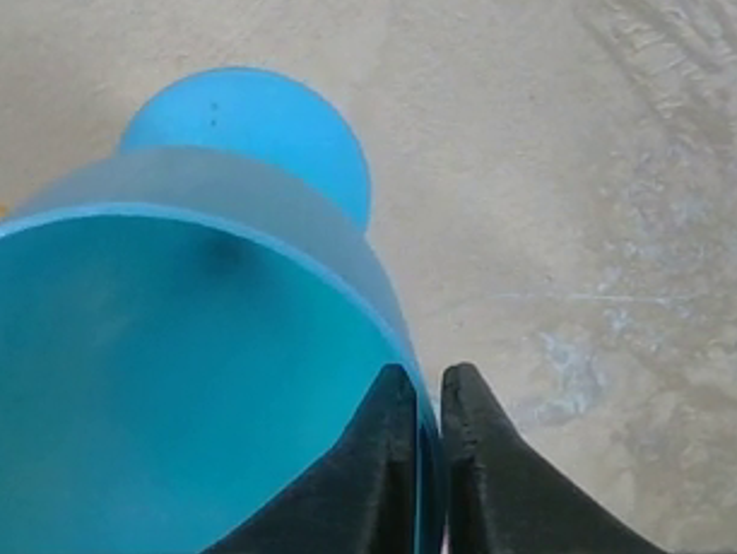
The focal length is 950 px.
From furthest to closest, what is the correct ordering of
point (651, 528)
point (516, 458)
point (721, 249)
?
point (651, 528), point (721, 249), point (516, 458)

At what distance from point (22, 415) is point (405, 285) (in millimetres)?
150

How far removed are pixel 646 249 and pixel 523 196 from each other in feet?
0.143

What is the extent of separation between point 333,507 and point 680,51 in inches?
8.80

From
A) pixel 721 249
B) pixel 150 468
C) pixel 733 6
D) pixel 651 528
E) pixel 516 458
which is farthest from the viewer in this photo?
pixel 651 528

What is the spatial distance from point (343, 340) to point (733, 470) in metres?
0.198

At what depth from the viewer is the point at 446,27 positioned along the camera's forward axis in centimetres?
26.7

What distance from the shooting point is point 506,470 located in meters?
0.096

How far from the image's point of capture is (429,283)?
0.961ft

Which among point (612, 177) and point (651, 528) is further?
point (651, 528)

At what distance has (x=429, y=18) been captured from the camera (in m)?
0.266

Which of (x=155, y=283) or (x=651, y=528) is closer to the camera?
(x=155, y=283)

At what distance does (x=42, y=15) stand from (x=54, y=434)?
142mm

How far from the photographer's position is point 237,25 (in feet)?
0.870

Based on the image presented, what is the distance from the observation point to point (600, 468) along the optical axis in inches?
12.49

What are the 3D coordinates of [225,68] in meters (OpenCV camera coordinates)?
(-0.040, -0.059, 0.269)

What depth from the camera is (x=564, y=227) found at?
288 mm

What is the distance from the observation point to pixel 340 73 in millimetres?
270

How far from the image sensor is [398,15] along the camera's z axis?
0.872ft

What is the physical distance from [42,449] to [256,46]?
5.59 inches

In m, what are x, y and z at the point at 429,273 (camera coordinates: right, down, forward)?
(0.019, -0.001, 0.292)

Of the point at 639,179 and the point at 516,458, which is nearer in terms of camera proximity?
the point at 516,458

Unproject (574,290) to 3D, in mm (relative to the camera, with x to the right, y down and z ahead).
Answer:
(65, 4, 295)
